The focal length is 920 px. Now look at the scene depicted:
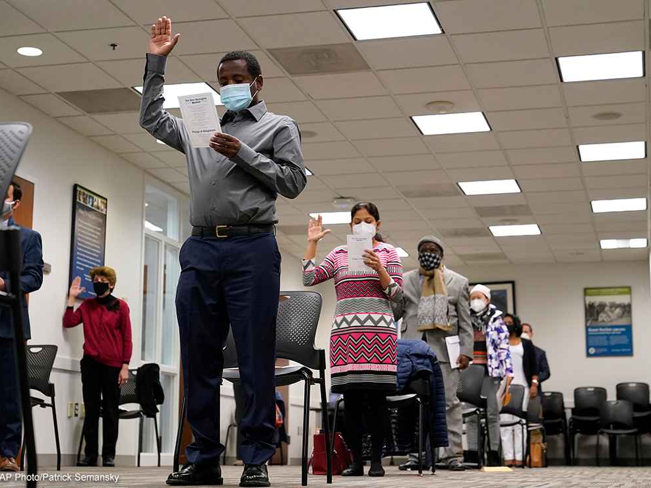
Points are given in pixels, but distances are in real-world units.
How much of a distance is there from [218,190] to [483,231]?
10664 mm

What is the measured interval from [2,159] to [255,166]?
1.15 metres

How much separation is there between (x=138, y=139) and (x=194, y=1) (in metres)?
3.24

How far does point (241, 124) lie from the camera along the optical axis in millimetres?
3151

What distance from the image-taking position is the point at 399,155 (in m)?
9.67

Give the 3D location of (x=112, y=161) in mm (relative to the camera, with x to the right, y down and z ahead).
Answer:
(-2208, -851, 9587)

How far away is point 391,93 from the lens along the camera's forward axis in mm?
7820

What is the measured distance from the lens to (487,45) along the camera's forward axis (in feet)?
22.2

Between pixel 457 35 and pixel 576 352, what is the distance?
989 centimetres

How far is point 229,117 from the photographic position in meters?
3.18

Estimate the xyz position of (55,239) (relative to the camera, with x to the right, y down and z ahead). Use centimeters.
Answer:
(-245, -4, 842)

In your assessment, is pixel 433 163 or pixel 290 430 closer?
pixel 433 163

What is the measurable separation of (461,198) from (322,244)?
3.79 metres

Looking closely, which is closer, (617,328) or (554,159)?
(554,159)

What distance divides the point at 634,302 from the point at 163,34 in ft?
44.8

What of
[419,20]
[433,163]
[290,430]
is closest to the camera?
[419,20]

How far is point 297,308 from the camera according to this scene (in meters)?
3.73

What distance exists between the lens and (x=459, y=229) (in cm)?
1324

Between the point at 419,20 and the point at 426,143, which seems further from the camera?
the point at 426,143

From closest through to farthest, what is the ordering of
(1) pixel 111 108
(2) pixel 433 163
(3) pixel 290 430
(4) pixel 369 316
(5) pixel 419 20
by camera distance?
(4) pixel 369 316
(5) pixel 419 20
(1) pixel 111 108
(2) pixel 433 163
(3) pixel 290 430

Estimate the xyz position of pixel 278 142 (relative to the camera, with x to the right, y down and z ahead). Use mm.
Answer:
(-159, -338, 3085)

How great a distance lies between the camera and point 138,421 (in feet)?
32.3

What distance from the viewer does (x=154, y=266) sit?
10523mm
